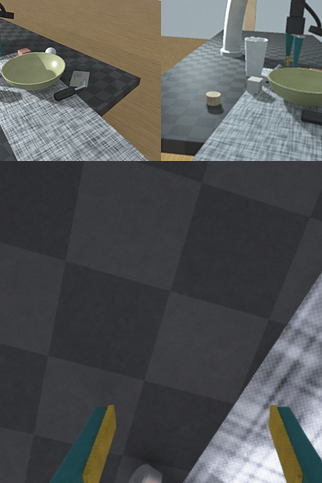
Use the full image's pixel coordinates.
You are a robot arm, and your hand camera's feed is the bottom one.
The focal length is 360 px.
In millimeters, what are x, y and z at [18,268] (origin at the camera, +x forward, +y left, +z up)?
(126, 48, 18)

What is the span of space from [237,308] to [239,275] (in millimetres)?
12

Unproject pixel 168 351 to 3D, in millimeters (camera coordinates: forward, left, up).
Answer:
(133, -3, -11)

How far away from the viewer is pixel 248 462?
148 mm

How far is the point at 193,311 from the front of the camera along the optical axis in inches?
5.00

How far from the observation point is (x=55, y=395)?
0.467 feet

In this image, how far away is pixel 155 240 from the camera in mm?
119

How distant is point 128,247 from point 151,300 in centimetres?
2.0

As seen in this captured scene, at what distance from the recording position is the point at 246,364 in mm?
133

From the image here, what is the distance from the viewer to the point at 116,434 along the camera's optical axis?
0.482 ft

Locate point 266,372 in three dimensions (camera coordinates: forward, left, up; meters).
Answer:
(0.133, -0.040, -0.019)

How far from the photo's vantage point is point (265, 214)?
4.49 inches

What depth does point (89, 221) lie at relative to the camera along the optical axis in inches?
4.68

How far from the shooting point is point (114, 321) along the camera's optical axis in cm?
13.0
